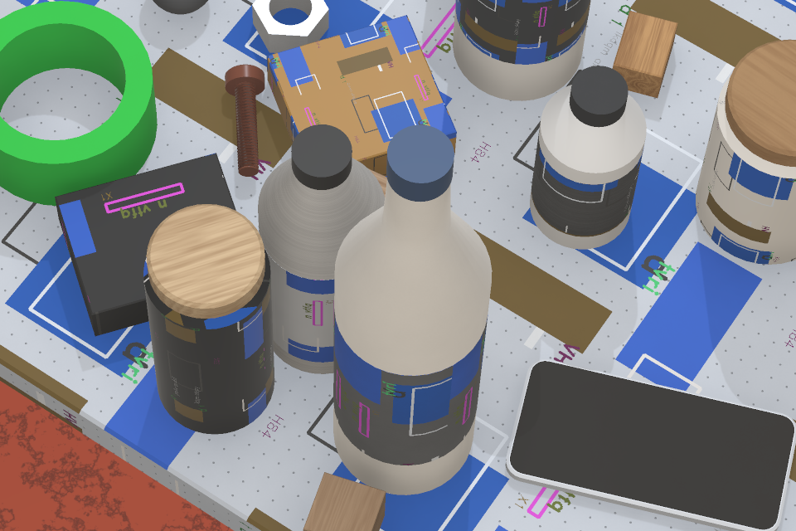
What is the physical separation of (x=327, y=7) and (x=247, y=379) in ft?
0.86

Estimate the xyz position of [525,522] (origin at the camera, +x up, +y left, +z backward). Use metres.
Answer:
(-0.137, -0.068, -1.476)

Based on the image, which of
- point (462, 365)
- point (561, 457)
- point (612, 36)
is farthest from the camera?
point (612, 36)

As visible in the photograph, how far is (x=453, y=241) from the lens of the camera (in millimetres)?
1291

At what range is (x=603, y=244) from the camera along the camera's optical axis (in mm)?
1553

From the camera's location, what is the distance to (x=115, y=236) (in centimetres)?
151.8

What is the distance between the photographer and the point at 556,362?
4.958 feet

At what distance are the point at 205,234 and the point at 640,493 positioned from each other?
0.924 feet

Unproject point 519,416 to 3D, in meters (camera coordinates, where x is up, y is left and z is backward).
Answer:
(-0.082, -0.066, -1.495)

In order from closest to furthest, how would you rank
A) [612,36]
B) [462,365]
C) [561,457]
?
1. [462,365]
2. [561,457]
3. [612,36]

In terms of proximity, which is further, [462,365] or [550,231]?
[550,231]

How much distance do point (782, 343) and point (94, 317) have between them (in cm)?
37.8

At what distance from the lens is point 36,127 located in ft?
5.18

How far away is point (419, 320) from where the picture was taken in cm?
130.7

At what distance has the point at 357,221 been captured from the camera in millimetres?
1391

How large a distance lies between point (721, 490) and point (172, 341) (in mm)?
309

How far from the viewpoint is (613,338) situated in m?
1.53

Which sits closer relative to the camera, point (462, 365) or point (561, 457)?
point (462, 365)

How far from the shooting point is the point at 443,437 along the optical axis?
1.43 metres

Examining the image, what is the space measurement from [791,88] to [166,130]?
0.36 meters

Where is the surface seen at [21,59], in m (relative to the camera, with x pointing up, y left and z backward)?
(0.117, 0.214, -1.574)

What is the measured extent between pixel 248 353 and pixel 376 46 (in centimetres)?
24.4
